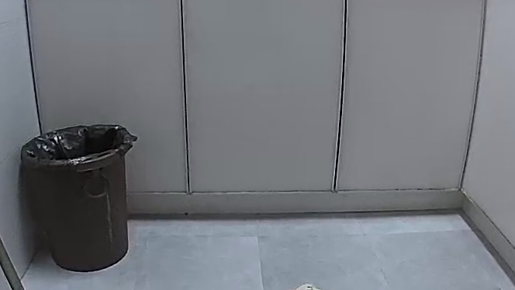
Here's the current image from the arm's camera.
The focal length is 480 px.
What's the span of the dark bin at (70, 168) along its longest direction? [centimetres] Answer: 36.7 centimetres.
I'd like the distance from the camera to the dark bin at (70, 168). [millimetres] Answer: 1011 millimetres.
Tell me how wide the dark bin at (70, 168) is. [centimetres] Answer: 23.5 centimetres.
